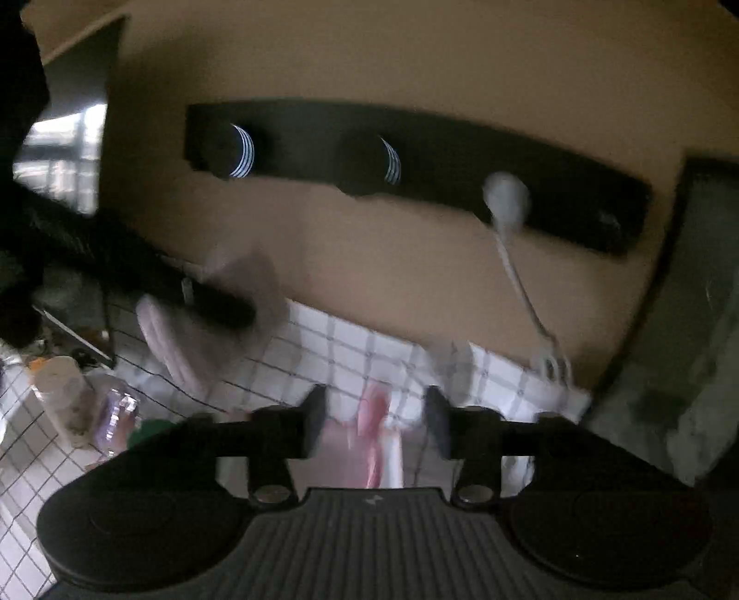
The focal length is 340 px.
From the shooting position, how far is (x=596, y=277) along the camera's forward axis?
0.283 metres

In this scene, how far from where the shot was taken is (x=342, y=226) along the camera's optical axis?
322 millimetres

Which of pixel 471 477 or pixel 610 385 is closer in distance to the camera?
pixel 471 477

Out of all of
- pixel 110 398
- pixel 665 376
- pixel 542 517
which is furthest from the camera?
pixel 110 398

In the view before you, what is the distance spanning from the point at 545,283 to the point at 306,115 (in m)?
0.276

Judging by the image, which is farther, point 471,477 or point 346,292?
point 346,292

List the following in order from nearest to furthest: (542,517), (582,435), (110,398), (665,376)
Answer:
(542,517) → (582,435) → (665,376) → (110,398)

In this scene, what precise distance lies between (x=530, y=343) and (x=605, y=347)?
0.086 m

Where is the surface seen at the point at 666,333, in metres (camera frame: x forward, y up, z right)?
(0.248, -0.018, 0.281)

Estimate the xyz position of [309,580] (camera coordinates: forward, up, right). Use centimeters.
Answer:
(3.7, -3.7, -0.9)

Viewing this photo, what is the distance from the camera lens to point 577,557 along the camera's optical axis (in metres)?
0.037

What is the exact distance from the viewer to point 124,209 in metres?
0.376

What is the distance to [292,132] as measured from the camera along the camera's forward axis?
0.290 meters

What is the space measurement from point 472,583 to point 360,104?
1.063 feet

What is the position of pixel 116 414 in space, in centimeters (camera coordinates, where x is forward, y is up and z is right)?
(32.1, -12.3, -31.9)

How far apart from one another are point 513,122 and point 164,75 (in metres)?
0.406

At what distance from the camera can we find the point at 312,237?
33.3cm

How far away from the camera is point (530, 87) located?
0.230 m

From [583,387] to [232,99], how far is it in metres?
0.490

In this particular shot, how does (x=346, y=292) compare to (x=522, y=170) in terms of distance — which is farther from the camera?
(x=346, y=292)

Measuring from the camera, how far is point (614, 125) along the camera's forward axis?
22.1cm

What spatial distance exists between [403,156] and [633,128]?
0.732 ft

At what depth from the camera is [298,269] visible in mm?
350
